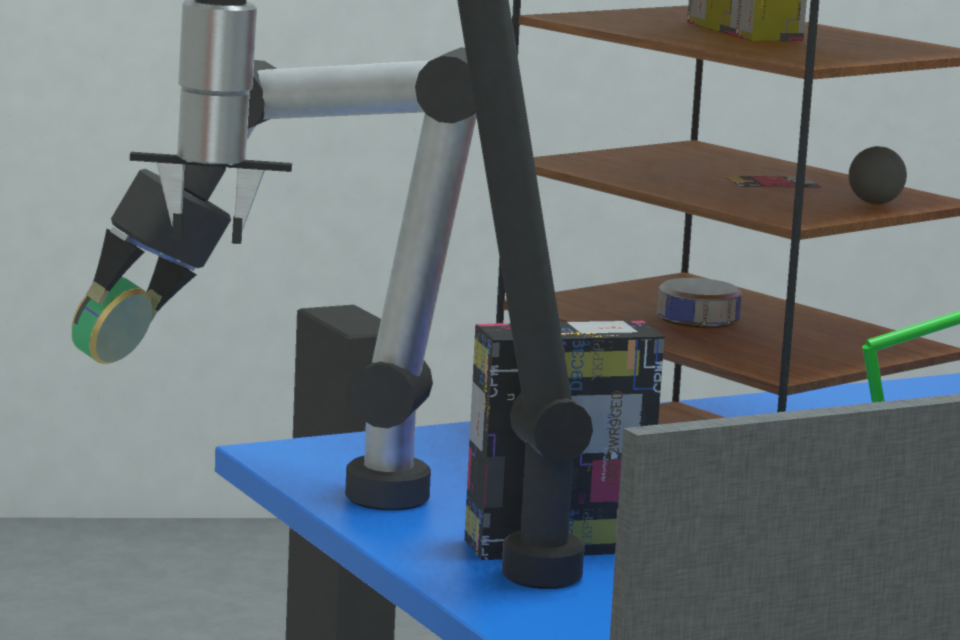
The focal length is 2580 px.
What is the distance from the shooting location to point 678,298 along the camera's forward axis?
262.6 centimetres

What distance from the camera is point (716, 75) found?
529.3 cm

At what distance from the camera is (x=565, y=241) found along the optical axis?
5.332m

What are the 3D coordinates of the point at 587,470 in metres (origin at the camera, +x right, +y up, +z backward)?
(0.099, -0.139, -2.385)

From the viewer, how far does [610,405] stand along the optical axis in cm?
237.5

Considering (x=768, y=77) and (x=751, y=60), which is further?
(x=768, y=77)

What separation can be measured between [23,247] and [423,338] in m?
2.823

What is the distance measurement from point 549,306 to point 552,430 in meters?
0.111

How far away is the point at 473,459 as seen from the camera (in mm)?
2395

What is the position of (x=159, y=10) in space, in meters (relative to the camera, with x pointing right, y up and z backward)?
(-0.632, 0.610, -5.096)

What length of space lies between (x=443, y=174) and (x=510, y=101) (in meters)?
0.248

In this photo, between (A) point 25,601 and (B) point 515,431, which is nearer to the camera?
(B) point 515,431

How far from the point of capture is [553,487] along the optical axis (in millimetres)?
2300

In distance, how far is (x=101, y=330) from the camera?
253.4 centimetres

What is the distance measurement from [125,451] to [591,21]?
9.430ft

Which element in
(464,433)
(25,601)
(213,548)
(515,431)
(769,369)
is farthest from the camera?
(213,548)

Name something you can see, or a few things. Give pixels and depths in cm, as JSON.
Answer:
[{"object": "card", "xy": [769, 181], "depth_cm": 261.8}]

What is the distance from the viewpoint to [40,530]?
5.233 m
